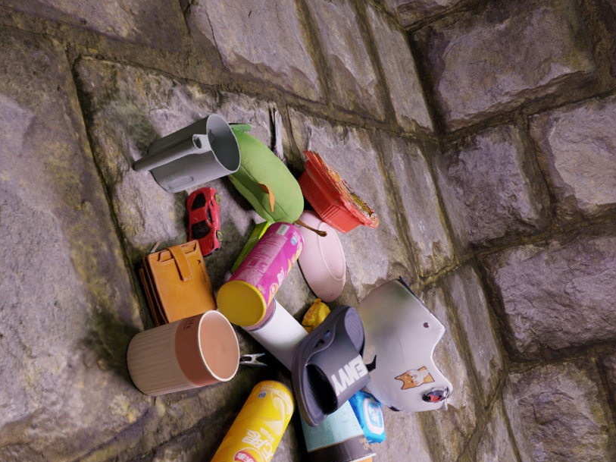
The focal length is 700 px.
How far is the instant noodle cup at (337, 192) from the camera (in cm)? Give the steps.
Opposite edges: (303, 152), (375, 228)
Real span parallel to the image plane ≈ 21.3 cm
Span in the image = √((375 - 303)² + (228 - 152)²) = 105 px
Depth = focal length · real span / span in the image = 700 · 21.3 / 105 = 142.0 cm
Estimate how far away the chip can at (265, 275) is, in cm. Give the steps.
Opposite edges: (299, 231), (229, 321)
Real span parallel to the image plane ≈ 17.0 cm
Span in the image = √((299 - 229)² + (321 - 231)²) = 114 px
Depth = focal length · real span / span in the image = 700 · 17.0 / 114 = 104.4 cm
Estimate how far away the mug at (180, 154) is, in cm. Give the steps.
Opposite edges: (133, 169), (229, 125)
Real span parallel to the image plane ≈ 14.5 cm
Span in the image = √((229 - 133)² + (169 - 125)²) = 106 px
Depth = focal length · real span / span in the image = 700 · 14.5 / 106 = 95.8 cm
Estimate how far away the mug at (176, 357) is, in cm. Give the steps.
Opposite edges: (129, 374), (237, 340)
Real span parallel to the image plane ≈ 13.5 cm
Span in the image = √((237 - 129)² + (374 - 340)²) = 113 px
Depth = focal length · real span / span in the image = 700 · 13.5 / 113 = 83.6 cm
